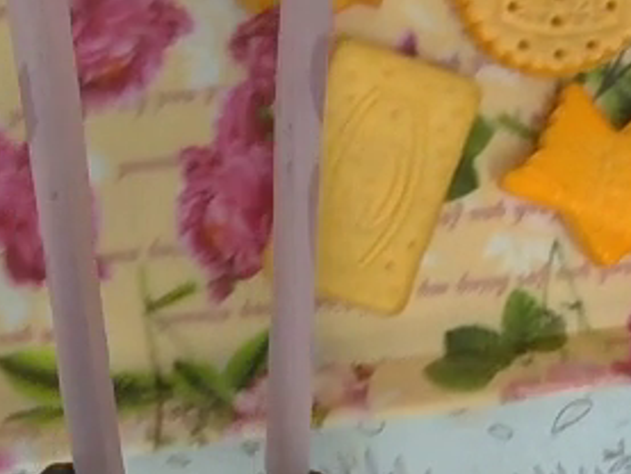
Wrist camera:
Operator: Estimate the camera's range to the point at (x=438, y=124). (in m) Round it.
Robot: around 0.23 meters
Operator: What's the spatial distance between the point at (x=438, y=124) and the point at (x=465, y=55), in m? Round it.
Robot: around 0.02 meters
Operator: From the camera, how far is the point at (x=609, y=301), in m? Round it.
Robot: around 0.25 meters
Operator: distance from camera to the point at (x=600, y=229), in m? Round it.
Robot: around 0.23 meters
Operator: Need depth of the point at (x=238, y=94) from the camera. (in m) Round it.
Robot: around 0.23 meters
Operator: What's the camera's distance to the point at (x=465, y=55), in m? Round it.
Robot: around 0.24 meters
